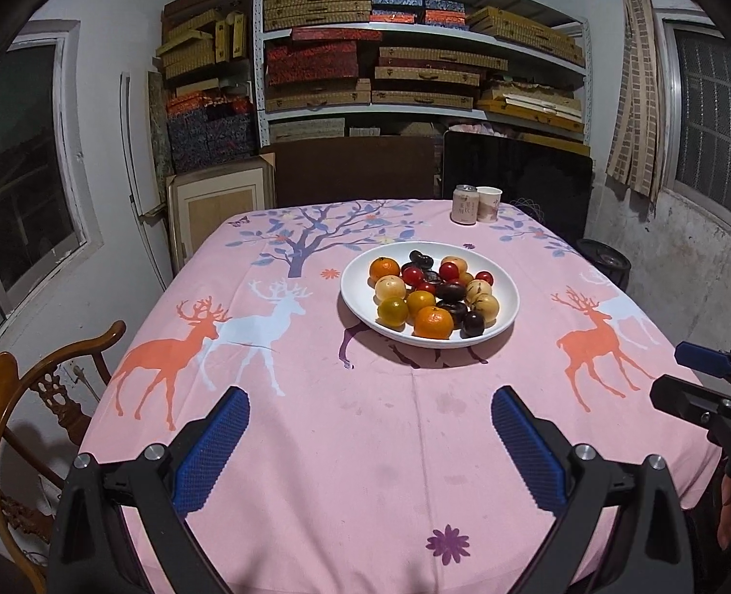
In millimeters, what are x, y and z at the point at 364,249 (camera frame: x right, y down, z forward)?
(-2, -93, 581)

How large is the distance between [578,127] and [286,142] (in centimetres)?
170.1

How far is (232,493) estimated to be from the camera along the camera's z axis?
0.20 metres

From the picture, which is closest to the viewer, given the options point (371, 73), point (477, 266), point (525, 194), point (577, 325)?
point (577, 325)

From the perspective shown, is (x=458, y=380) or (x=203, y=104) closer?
(x=458, y=380)

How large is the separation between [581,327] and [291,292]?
46.0cm

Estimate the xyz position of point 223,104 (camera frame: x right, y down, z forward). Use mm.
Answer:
(-858, -1164, 1372)

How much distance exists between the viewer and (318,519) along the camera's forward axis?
0.611 ft

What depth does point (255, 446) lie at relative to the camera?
0.791 feet

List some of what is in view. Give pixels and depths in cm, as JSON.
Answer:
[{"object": "pink tablecloth", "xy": [326, 473], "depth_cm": 22.5}, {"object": "white plate", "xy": [507, 291], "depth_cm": 41.0}]

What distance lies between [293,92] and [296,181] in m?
0.48

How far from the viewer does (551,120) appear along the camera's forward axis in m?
1.23

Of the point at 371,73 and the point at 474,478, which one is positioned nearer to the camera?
the point at 474,478

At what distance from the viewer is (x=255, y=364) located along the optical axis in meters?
0.33

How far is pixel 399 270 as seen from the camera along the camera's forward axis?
1.472ft

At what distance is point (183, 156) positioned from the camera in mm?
1379

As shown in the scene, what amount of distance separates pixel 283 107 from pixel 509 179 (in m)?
1.24

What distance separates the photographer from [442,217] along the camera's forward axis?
0.73m
